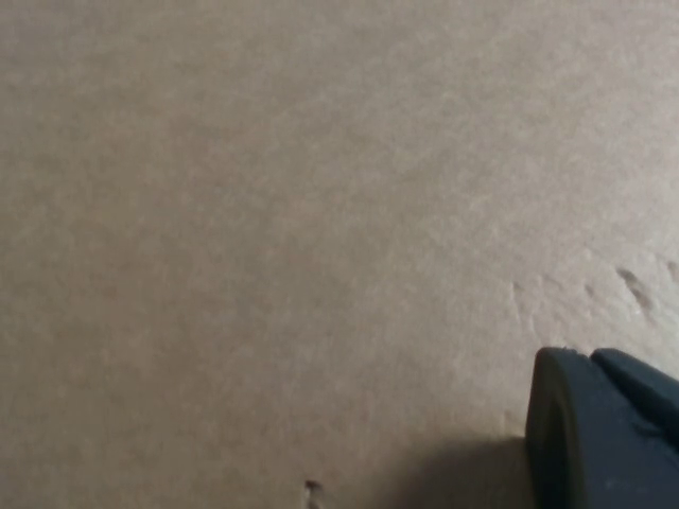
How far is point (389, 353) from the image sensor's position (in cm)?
13.8

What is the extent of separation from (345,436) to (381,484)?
0.036ft

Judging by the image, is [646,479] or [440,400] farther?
[440,400]

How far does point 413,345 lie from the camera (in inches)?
5.51

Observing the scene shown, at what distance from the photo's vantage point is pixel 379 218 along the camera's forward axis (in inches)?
6.35

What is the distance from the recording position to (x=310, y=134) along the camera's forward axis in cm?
17.5

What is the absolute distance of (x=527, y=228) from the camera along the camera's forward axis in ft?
0.548

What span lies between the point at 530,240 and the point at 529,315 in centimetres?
2.3

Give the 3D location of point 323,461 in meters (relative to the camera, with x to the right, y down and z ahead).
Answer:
(-0.003, 0.038, 0.121)

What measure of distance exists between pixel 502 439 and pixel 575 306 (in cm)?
4.1

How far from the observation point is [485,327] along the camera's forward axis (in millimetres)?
146

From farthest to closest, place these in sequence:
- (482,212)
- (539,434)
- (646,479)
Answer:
(482,212) → (539,434) → (646,479)

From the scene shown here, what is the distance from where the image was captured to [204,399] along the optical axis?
124 millimetres

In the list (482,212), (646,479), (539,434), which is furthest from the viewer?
(482,212)

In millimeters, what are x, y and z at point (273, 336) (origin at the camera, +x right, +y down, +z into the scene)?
(-14, 16, 135)

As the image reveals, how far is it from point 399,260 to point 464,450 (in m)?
0.047

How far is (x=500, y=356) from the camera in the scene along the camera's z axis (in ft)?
0.465

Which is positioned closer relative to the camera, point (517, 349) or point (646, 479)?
point (646, 479)

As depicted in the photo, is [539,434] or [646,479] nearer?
[646,479]

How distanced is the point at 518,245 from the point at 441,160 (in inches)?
1.28

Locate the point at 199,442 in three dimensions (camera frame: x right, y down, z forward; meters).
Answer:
(-0.026, 0.034, 0.119)

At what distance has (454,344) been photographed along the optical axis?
0.465ft
